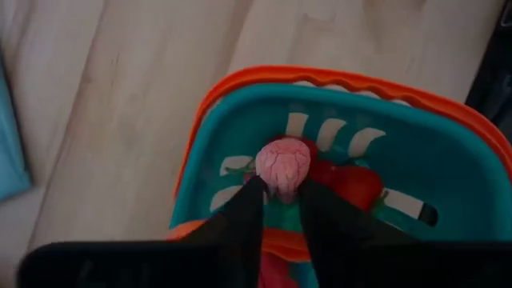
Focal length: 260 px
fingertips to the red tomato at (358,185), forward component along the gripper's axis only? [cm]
7.4 cm.
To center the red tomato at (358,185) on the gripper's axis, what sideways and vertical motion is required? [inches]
Right 2.5 in, then down 1.5 in.
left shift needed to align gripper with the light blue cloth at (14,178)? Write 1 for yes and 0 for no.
1
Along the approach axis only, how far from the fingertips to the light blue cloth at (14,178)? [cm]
12.6 cm.
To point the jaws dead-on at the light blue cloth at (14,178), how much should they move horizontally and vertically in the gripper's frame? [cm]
Left 24.7 cm, then down 5.9 cm.
